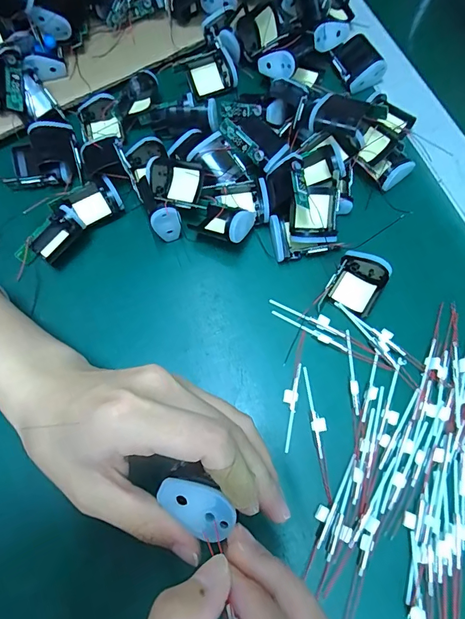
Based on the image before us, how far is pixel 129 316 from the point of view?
30.2 cm

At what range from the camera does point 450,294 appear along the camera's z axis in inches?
11.75

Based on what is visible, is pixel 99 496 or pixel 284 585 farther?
pixel 99 496

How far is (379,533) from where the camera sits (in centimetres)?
23.7

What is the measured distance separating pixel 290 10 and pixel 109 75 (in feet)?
0.637

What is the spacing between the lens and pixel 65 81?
367 mm

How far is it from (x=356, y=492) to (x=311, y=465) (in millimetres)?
31

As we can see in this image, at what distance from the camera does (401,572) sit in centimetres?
23.1

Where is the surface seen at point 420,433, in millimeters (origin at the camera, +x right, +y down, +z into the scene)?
(123, 81, 257)

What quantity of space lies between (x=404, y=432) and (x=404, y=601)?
9.4 centimetres

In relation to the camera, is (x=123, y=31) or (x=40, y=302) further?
(x=123, y=31)

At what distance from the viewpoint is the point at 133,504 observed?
17.1 cm

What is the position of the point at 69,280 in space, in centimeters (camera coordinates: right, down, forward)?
(-13.0, -2.3, 31.2)

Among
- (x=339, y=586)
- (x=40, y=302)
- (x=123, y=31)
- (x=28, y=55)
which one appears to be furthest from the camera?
(x=123, y=31)

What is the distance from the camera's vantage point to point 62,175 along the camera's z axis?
325mm

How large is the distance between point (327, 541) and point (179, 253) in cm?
22.4

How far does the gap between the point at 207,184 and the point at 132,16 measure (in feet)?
0.689

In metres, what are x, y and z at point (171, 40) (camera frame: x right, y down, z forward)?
(-0.059, -0.259, 0.377)

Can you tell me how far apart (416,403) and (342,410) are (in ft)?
0.166

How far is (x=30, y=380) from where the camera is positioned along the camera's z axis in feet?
0.651

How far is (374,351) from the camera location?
28.0 centimetres

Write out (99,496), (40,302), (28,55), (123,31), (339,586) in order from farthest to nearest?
1. (123,31)
2. (28,55)
3. (40,302)
4. (339,586)
5. (99,496)

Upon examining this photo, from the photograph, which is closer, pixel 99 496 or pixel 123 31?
pixel 99 496
